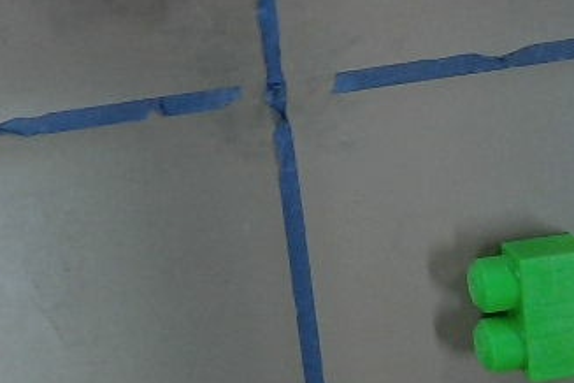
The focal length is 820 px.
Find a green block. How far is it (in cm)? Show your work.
Location: (536, 292)
Edge pixels: (529, 239), (544, 379)
Apparent size = √((544 - 529)² + (379 - 239)²) = 141 px
Physical size ≈ 6.7 cm
Distance from the camera = focal length · physical size / apparent size = 820 · 6.7 / 141 = 39.0 cm
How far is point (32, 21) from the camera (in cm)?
39.0
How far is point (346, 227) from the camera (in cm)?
41.3
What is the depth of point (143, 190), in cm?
40.5
